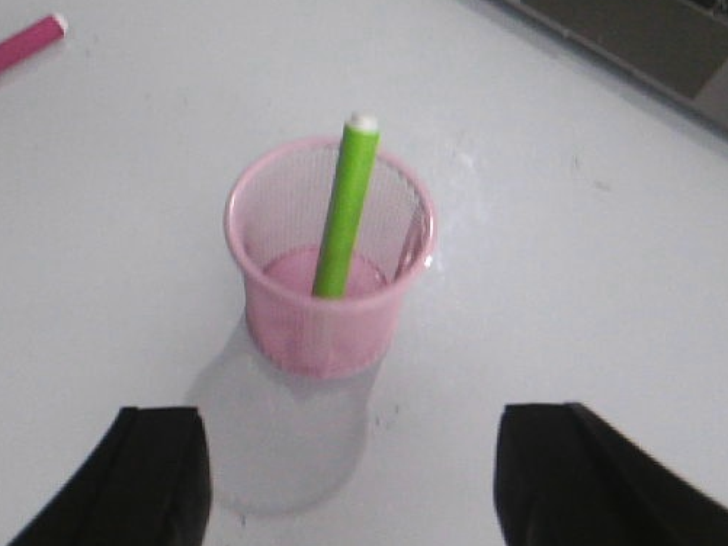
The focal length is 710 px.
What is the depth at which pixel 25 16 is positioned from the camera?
46.6 centimetres

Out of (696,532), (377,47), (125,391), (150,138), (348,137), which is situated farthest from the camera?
(377,47)

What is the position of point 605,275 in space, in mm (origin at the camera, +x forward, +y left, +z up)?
(417, -138, -1)

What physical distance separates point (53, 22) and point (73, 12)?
2.9 cm

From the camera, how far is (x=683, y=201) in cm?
44.8

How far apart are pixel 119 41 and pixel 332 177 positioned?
0.733ft

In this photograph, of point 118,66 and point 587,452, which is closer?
point 587,452

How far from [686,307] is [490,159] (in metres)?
0.141

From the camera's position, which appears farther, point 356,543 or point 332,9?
point 332,9

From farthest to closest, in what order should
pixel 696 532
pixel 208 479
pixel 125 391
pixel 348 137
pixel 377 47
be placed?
pixel 377 47
pixel 125 391
pixel 348 137
pixel 208 479
pixel 696 532

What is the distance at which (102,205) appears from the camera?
0.404 m

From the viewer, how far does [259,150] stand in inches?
17.11

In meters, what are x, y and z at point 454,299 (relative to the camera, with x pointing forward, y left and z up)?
(0.399, -0.050, -0.015)

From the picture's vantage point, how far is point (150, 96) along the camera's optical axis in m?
0.445

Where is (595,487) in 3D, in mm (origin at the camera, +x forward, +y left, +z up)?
(92, -29, -27)

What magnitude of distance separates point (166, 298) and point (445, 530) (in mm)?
184

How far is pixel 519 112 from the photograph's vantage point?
46.9 centimetres

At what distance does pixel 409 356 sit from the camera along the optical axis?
1.246ft

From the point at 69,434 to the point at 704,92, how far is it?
1.435 ft

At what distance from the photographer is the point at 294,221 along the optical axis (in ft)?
1.174

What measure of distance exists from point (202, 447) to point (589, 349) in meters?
0.321

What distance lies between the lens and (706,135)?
0.475 m

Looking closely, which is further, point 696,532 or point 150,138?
point 150,138
